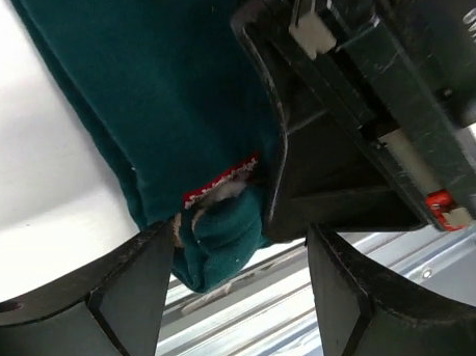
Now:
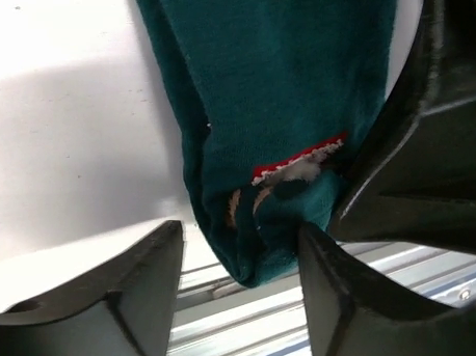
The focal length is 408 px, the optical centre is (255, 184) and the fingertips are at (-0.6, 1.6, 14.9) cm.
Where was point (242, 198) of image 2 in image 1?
[183, 220]
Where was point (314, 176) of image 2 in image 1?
[239, 192]
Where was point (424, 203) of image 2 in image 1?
[325, 198]
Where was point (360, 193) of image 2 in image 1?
[275, 200]
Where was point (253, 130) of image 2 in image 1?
[171, 165]
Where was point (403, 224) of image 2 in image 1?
[318, 217]
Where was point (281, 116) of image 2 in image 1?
[192, 150]
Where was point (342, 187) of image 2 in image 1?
[264, 197]
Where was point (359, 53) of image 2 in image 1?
[248, 87]
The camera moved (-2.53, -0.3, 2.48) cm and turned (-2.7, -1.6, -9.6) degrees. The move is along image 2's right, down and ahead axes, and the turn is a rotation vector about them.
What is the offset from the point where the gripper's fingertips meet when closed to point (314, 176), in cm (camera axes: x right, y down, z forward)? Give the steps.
Match in image 1: (239, 192)
Lens distortion: small
Without the rotation = (239, 192) rotated by (2.7, 1.6, 9.6) degrees = (251, 171)
Shift in x = 251 - 314 = -63 px
Pixels from centre = 251 - 255 = -4 px
Depth = (focal length × move right - pixels from centre × move ahead) / shift = (408 × (-2.53) - (-4) × 2.48) / (-63) = (-1032.24 - (-9.92)) / (-63) = -1022.32 / (-63) = 16.2 cm
Right of the camera = (x - centre x) × depth / focal length = (314 - 255) × 16.2 / 408 = 2.3 cm
Down from the camera = (y - centre y) × depth / focal length = (176 - 184) × 16.2 / 408 = -0.3 cm
Offset = (right, down, depth) - fingertips = (2.3, -0.3, 16.2) - (-0.6, 1.6, 14.9) = (2.9, -1.9, 1.3) cm
Is that point where the fingertips would close? no
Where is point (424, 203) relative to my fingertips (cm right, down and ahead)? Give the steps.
Match in image 1: (325, 198)
Lens distortion: small
Without the rotation = (325, 198) rotated by (2.7, 1.6, 9.6) degrees = (335, 191)
Shift in x = 335 - 424 = -89 px
Pixels from centre = 335 - 255 = 80 px
Depth = (focal length × move right - pixels from centre × move ahead) / shift = (408 × (-2.53) - 80 × 2.48) / (-89) = (-1032.24 - 198.4) / (-89) = -1230.64 / (-89) = 13.8 cm
Right of the camera = (x - centre x) × depth / focal length = (424 - 255) × 13.8 / 408 = 5.7 cm
Down from the camera = (y - centre y) × depth / focal length = (203 - 184) × 13.8 / 408 = 0.6 cm
Offset = (right, down, depth) - fingertips = (5.7, 0.6, 13.8) - (-0.6, 1.6, 14.9) = (6.3, -1.0, -1.1) cm
Is that point where the fingertips would close? no
